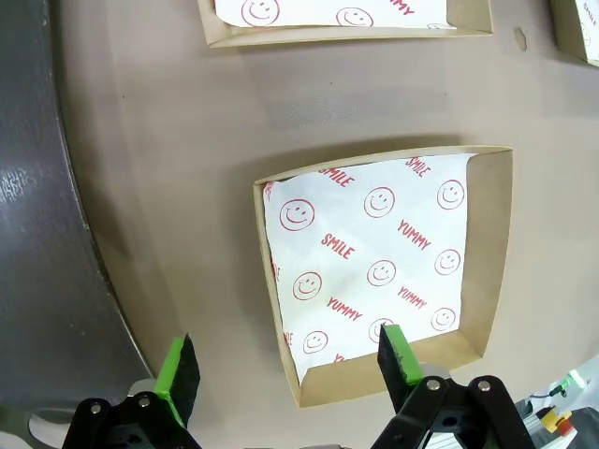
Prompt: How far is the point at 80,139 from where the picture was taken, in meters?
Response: about 0.146 meters

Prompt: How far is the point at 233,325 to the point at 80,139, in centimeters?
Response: about 13.7 centimeters

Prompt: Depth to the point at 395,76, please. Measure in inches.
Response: about 6.1 inches

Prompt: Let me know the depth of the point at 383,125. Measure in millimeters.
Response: about 165 millimeters

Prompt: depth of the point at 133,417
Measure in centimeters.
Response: about 7.8 centimeters

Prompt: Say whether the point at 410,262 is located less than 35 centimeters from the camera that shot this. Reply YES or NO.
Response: YES

